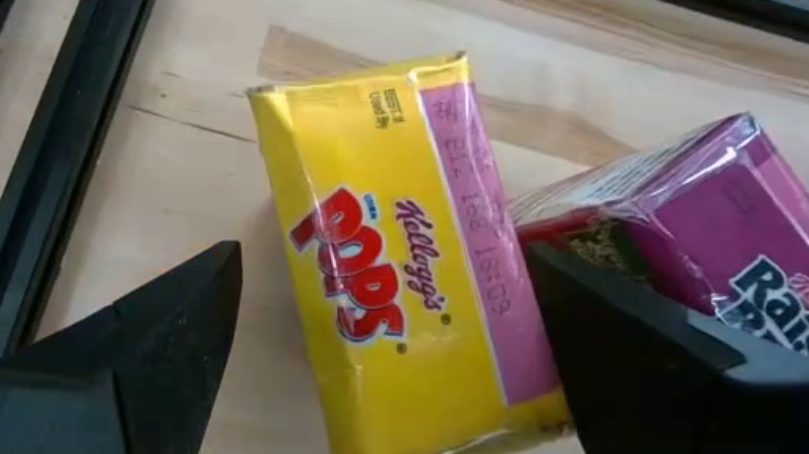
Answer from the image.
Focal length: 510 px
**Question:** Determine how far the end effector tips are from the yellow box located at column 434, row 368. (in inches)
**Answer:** I estimate 1.2 in.

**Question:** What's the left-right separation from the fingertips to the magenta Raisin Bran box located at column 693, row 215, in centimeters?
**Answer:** It comes to 5.8 cm to the right.

